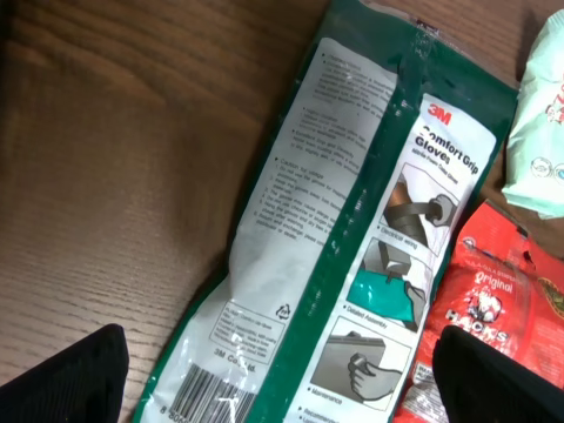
Operator: What's the spacing between the jaw tips and the green glove packet near (x=369, y=236)?
Robot: 123 millimeters.
